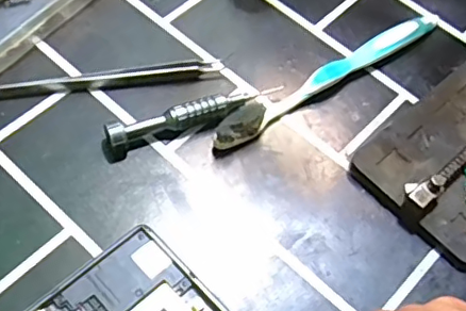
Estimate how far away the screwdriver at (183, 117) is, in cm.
35.9
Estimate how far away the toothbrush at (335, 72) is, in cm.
37.9
